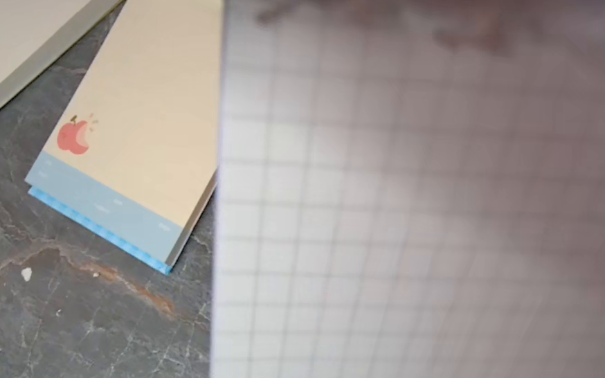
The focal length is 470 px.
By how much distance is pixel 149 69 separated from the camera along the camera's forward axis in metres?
0.239

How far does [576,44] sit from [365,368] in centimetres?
4.9

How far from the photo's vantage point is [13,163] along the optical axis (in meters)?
0.244

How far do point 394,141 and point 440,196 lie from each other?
0.40 inches

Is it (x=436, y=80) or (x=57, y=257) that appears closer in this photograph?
(x=436, y=80)

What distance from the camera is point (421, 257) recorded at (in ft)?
0.217

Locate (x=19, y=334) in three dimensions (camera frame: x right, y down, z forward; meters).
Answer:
(-0.138, 0.066, 0.210)

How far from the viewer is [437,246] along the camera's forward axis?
6.6 centimetres

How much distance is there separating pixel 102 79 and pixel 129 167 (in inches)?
1.95

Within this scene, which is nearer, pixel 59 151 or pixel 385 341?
pixel 385 341

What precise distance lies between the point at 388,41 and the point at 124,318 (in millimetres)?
193

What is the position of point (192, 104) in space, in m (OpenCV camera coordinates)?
(-0.054, -0.037, 0.230)

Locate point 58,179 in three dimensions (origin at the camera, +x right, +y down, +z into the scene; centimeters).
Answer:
(-12.2, -0.4, 22.7)

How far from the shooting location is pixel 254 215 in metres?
0.059

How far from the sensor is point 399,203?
6.2 centimetres

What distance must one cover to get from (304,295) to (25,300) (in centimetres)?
20.7

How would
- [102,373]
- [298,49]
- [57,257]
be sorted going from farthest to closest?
[57,257] → [102,373] → [298,49]

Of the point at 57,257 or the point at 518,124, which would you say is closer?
the point at 518,124

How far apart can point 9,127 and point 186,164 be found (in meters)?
0.113

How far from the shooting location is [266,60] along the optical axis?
0.051 meters

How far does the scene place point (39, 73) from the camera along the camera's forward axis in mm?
259

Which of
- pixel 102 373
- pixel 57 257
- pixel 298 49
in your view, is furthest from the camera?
pixel 57 257

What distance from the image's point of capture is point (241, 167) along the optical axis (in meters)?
0.056
